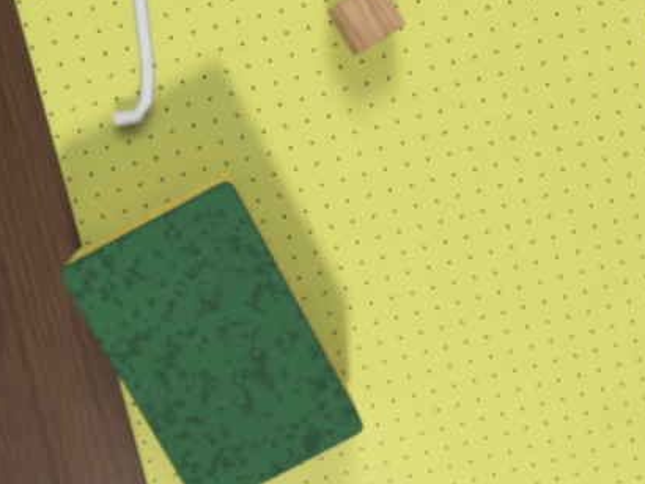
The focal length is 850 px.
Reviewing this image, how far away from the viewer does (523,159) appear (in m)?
0.33

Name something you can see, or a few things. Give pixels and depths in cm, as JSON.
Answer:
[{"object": "sponge", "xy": [213, 343], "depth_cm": 29.6}, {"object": "cube", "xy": [365, 18], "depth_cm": 29.5}]

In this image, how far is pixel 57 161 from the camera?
0.31 m

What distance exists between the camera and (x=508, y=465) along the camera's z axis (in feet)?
1.17

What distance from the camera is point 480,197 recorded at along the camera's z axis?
13.08 inches

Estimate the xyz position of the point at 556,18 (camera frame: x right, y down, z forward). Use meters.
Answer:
(0.087, -0.084, 0.322)

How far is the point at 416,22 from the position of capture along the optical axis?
1.036 ft

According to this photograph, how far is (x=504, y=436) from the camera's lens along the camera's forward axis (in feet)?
1.16

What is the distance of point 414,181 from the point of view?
0.33 m

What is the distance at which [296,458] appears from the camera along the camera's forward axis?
309mm
